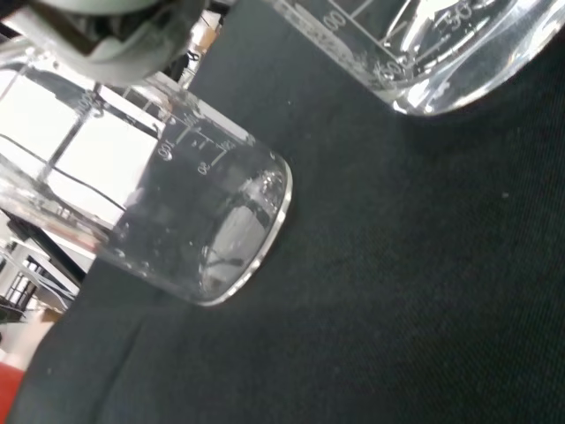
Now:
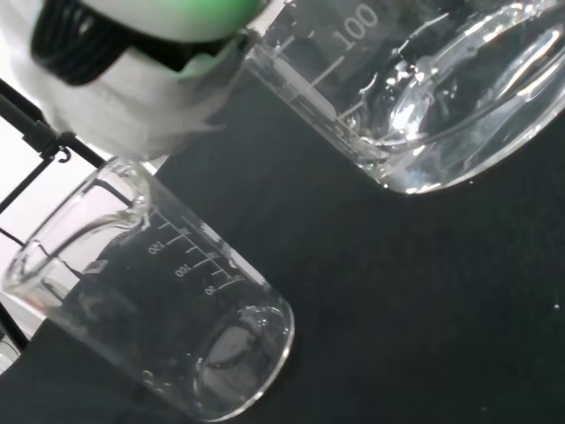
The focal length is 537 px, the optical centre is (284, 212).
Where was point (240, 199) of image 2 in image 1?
[252, 86]
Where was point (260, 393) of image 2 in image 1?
[258, 261]
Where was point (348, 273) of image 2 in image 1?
[348, 112]
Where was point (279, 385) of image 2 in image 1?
[275, 250]
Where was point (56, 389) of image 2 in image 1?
[99, 312]
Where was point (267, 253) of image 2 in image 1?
[272, 126]
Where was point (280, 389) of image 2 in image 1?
[276, 253]
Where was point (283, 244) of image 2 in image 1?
[287, 111]
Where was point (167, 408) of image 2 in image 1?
[179, 303]
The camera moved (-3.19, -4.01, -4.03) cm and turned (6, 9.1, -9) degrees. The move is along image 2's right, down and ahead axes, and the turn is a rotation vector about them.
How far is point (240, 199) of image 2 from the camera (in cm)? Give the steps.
Match in image 1: (252, 86)
Lens distortion: small
Corrected for the turn = (252, 86) rotated by (-6, -9.1, 9) degrees = (183, 132)
Shift in y = 132 - 199 = -67 px
Pixels from centre = 132 - 212 = -80 px
Depth = (focal length × move down - pixels from centre × move ahead) / shift = (537 × (-4.01) - (-80) × (-4.03)) / (-67) = (-2153.37 - 322.4) / (-67) = -2475.77 / (-67) = 37.0 cm
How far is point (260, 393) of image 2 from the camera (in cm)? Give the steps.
Match in image 1: (258, 261)
Lens distortion: small
Corrected for the turn = (258, 261) rotated by (-6, -9.1, 9) degrees = (158, 308)
Shift in x = 158 - 260 = -102 px
Pixels from centre = 158 - 284 = -126 px
Depth = (focal length × move right - pixels from centre × move ahead) / shift = (537 × (-3.19) - (-126) × (-4.03)) / (-102) = (-1713.03 - 507.78) / (-102) = -2220.81 / (-102) = 21.8 cm
